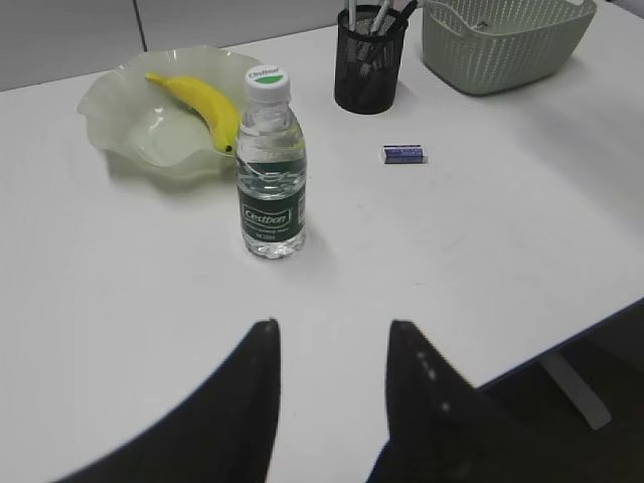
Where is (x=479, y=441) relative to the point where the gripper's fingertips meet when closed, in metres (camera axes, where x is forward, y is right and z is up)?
(-0.050, 0.019, 0.005)

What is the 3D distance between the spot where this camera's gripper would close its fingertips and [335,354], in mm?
277

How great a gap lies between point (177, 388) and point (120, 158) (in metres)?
0.28

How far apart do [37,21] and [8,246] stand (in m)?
0.29

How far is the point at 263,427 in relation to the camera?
0.10m

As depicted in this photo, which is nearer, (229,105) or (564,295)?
(564,295)

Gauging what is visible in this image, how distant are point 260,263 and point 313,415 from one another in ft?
0.47

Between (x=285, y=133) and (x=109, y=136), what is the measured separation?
0.24 meters

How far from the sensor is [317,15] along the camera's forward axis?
74.5 cm

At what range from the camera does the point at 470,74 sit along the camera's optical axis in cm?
62.0

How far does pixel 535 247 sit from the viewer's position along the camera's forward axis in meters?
0.47

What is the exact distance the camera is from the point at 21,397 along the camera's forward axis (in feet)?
1.16

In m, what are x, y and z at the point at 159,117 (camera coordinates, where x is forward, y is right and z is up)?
(0.576, -0.189, 0.122)

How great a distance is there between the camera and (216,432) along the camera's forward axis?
0.238ft

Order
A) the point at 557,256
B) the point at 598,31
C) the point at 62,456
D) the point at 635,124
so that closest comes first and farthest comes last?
the point at 62,456, the point at 557,256, the point at 635,124, the point at 598,31

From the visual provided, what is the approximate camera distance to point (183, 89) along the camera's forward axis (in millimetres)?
562

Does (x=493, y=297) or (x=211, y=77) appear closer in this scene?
(x=493, y=297)

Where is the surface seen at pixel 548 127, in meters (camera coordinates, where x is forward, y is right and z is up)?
(0.605, 0.275, 0.115)

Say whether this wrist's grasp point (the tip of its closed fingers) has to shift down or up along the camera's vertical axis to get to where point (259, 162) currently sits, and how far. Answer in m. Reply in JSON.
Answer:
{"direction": "up", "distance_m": 0.080}

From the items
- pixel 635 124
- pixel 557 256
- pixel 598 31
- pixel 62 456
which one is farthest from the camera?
pixel 598 31

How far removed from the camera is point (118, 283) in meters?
0.42

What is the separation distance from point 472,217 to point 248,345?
1.406 feet

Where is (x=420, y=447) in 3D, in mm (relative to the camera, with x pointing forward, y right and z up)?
(86, 17, -39)

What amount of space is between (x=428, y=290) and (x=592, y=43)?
22.00 inches

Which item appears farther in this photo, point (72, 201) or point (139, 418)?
point (72, 201)

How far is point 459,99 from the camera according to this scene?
64.0 centimetres

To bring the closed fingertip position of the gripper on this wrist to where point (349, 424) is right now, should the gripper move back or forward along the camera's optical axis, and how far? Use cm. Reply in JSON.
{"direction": "forward", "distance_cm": 23.3}
